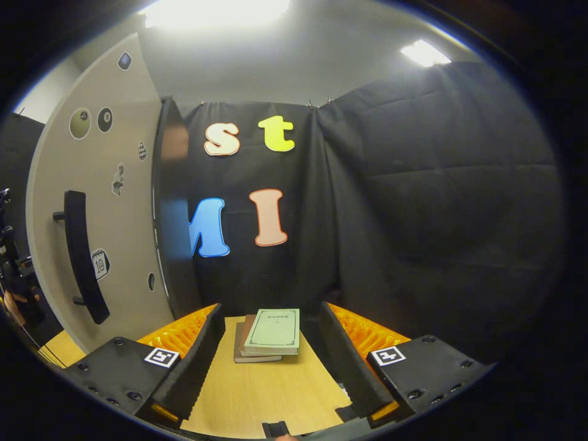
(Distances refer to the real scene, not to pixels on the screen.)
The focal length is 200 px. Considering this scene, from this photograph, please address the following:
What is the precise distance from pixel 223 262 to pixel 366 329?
30.93 inches

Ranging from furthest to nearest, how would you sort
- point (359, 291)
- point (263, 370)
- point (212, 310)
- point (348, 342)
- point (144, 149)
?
point (359, 291)
point (263, 370)
point (144, 149)
point (212, 310)
point (348, 342)

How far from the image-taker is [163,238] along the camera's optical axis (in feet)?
1.19

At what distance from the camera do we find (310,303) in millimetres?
866

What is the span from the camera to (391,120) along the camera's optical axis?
2.133 feet

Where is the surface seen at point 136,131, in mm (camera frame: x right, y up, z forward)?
(-283, 193, 236)

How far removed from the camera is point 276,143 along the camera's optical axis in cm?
87.3

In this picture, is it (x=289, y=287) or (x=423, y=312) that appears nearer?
(x=423, y=312)

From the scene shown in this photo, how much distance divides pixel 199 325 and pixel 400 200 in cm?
76.5

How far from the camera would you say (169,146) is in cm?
40.2

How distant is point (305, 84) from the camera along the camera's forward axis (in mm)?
959

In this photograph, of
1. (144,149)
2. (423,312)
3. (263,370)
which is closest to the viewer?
(144,149)

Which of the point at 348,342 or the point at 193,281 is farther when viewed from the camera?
the point at 193,281

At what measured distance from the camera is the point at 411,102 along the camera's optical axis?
21.78 inches

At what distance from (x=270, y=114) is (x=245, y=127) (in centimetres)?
15.7

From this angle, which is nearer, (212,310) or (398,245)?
(212,310)

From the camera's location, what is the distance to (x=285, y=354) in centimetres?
45.1

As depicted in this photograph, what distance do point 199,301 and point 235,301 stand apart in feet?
0.55

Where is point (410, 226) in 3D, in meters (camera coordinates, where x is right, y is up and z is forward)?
(0.446, -0.024, 0.651)

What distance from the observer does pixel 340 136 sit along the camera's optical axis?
2.760 feet

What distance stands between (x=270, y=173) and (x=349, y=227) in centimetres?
44.8

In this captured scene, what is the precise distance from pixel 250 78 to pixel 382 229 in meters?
1.27

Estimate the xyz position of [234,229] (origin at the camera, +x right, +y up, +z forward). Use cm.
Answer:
(-25.2, -4.3, 80.8)
